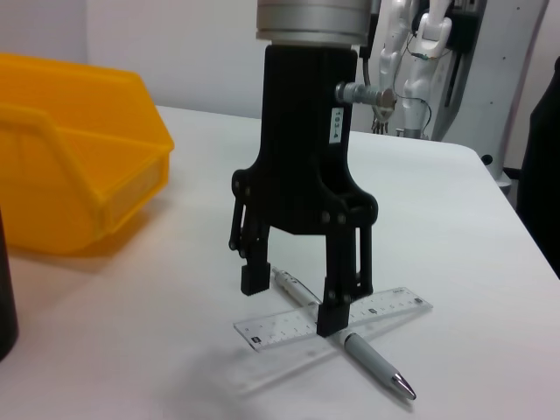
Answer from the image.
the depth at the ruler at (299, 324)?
346 millimeters
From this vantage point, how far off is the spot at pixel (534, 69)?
2072 millimeters
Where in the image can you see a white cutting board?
not in the image
